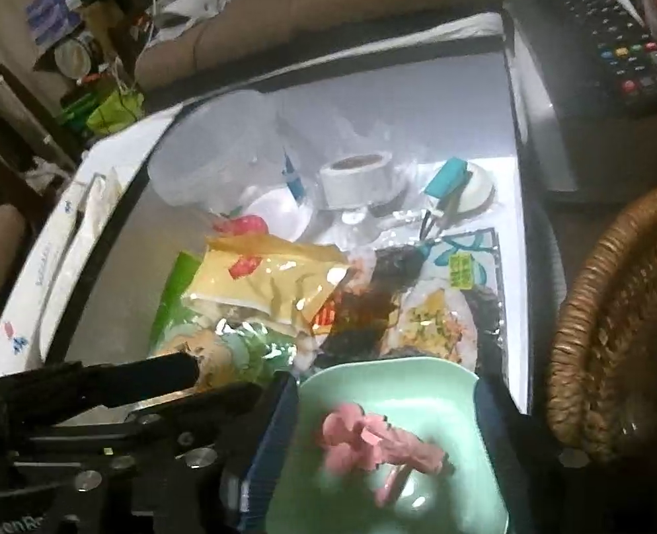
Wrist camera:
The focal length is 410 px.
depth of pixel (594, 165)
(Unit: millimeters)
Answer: 211 mm.
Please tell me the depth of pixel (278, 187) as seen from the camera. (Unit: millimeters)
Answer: 315 mm.
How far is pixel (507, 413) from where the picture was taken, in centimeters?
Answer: 9.1 cm.
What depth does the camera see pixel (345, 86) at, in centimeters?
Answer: 29.2 cm.
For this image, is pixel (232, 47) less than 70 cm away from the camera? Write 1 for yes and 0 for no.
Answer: 0
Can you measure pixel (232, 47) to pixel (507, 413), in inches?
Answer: 44.7 in.
